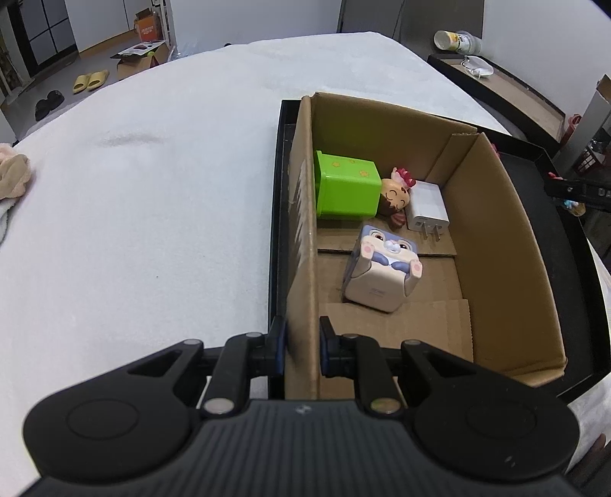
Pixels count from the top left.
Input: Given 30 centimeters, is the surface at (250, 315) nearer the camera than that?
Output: yes
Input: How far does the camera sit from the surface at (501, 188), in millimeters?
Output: The surface at (501, 188) sits about 170 millimeters away.
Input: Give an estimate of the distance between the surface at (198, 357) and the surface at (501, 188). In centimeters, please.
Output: My estimate is 21.8 centimeters.
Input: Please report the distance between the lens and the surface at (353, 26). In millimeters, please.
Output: I'd estimate 1201 millimeters.
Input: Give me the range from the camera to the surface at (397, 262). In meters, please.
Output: It's about 0.179 meters away.
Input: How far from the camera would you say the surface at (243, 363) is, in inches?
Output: I'd estimate 3.2 inches.
